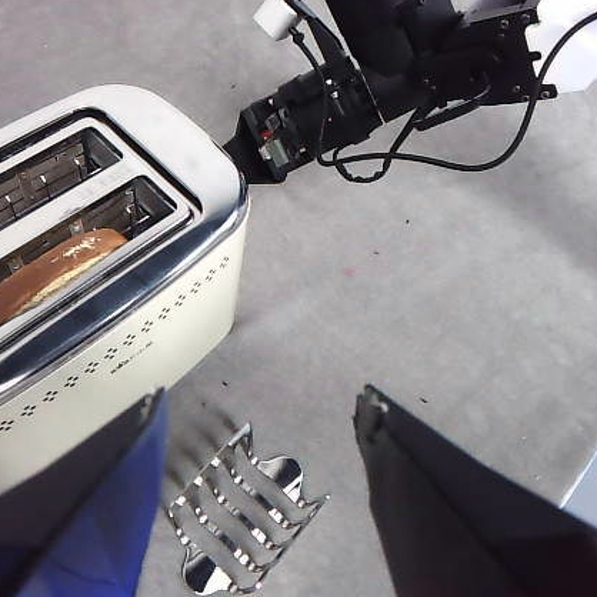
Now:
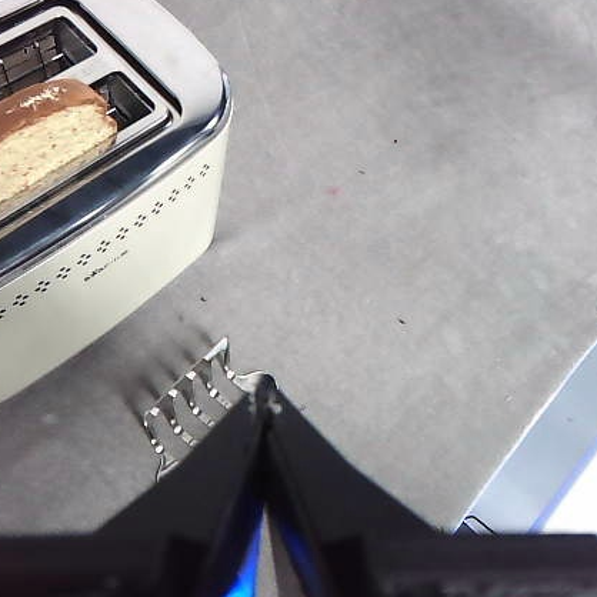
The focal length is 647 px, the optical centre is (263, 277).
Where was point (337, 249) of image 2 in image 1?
[356, 329]
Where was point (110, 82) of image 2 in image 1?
[135, 184]
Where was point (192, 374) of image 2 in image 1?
[216, 461]
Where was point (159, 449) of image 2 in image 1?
[184, 540]
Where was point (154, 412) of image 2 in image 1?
[180, 501]
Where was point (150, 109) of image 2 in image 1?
[173, 208]
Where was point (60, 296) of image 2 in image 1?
[87, 390]
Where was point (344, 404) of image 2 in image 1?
hidden
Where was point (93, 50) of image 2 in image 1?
[119, 156]
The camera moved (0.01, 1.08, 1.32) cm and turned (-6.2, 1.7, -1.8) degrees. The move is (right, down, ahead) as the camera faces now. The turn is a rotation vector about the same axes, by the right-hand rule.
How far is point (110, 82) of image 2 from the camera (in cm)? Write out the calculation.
Same point in image 1: (135, 184)
Lens distortion: small
With the camera's turn undone = (135, 184) rotated by (6.2, -1.7, 1.8) degrees = (116, 106)
Shift in y = 106 - 82 = 24 px
Pixels from centre = 106 - 277 = -171 px
Depth = (focal length * move down - pixels from centre * move ahead) / shift = (647 * 1.08 - (-171) * 1.32) / 24 = (698.76 - (-225.72)) / 24 = 924.48 / 24 = 38.5 cm
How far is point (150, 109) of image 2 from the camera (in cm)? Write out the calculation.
Same point in image 1: (173, 208)
Lens distortion: small
With the camera's turn undone = (173, 208) rotated by (6.2, -1.7, 1.8) degrees = (155, 132)
Shift in y = 132 - 109 = 23 px
Pixels from centre = 132 - 277 = -145 px
Depth = (focal length * move down - pixels from centre * move ahead) / shift = (647 * 1.08 - (-145) * 1.32) / 23 = (698.76 - (-191.4)) / 23 = 890.16 / 23 = 38.7 cm
